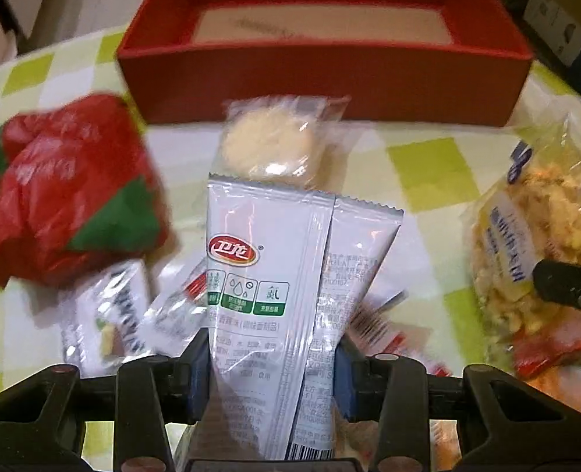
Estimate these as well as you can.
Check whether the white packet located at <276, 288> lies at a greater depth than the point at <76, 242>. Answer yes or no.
no
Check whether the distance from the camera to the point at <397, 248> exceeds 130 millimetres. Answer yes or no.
yes
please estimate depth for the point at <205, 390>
11.9 centimetres
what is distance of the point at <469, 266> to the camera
24.9 centimetres
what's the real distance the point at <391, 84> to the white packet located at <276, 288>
19.6 centimetres
